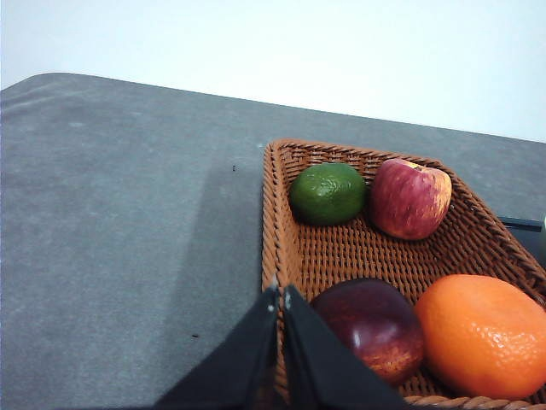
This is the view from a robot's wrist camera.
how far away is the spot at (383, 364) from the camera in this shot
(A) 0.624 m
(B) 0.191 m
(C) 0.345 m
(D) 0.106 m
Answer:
B
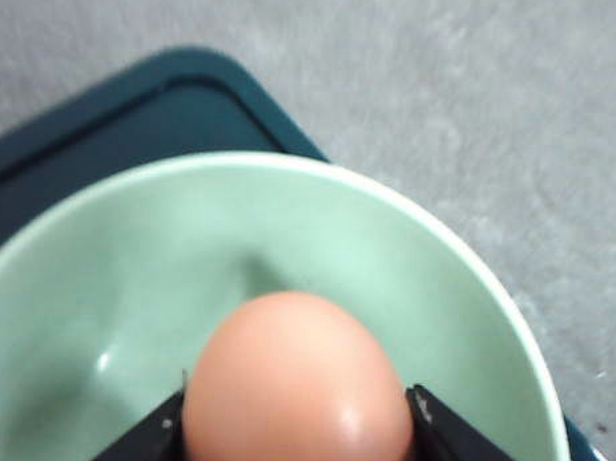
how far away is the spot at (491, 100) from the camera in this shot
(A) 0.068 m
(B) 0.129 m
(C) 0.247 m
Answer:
C
